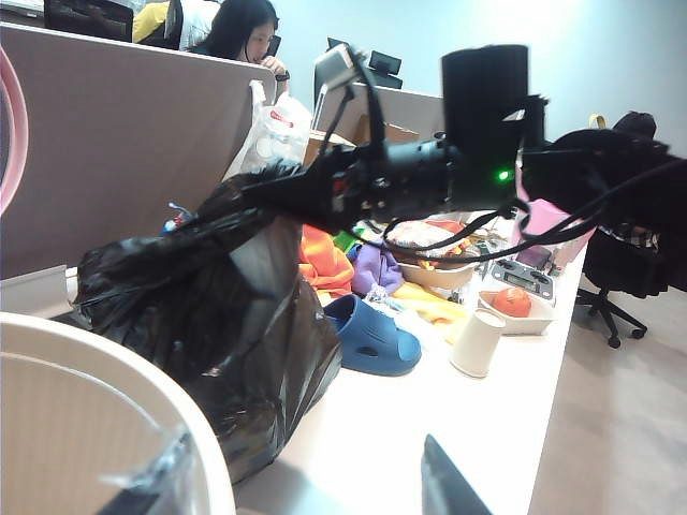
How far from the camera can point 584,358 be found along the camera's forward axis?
105.64 inches

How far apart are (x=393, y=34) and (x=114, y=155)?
4.432 m

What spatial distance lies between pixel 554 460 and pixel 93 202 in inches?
71.30

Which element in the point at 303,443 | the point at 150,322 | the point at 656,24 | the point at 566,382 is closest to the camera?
the point at 150,322

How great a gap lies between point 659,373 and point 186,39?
294.4 cm

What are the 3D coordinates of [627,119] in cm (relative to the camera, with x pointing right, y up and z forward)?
(146.3, 74.2, 261.0)

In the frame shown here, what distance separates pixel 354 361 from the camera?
73.4 centimetres

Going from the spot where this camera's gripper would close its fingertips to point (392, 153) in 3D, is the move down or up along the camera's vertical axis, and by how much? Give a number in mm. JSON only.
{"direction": "up", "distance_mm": 114}

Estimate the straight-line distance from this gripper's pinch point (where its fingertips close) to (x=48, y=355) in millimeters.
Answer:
221

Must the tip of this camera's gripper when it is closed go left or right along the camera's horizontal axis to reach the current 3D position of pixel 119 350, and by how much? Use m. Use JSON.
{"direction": "left", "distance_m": 0.113}

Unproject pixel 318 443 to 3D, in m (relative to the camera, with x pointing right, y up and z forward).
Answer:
(-0.041, -0.223, 0.588)

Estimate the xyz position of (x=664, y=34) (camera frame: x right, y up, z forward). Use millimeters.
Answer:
(2536, 1821, 3954)

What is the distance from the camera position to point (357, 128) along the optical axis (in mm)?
1296

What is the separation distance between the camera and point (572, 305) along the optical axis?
1.281m

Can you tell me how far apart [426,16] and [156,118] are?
4383mm

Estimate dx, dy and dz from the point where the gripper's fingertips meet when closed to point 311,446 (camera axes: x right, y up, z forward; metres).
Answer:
(-0.039, -0.186, 0.487)

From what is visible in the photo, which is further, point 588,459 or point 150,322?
point 588,459

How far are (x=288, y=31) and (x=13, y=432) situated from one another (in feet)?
16.676

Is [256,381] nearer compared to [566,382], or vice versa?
[256,381]

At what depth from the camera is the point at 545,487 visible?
1701mm

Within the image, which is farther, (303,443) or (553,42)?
(553,42)

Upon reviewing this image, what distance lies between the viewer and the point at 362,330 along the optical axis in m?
0.733

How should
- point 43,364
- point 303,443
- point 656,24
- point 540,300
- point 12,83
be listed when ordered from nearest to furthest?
point 43,364, point 12,83, point 303,443, point 540,300, point 656,24

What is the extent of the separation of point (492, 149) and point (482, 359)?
548 mm

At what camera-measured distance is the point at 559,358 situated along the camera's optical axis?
971 mm

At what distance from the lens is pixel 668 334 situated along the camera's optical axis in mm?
3380

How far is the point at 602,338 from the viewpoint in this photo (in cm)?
300.1
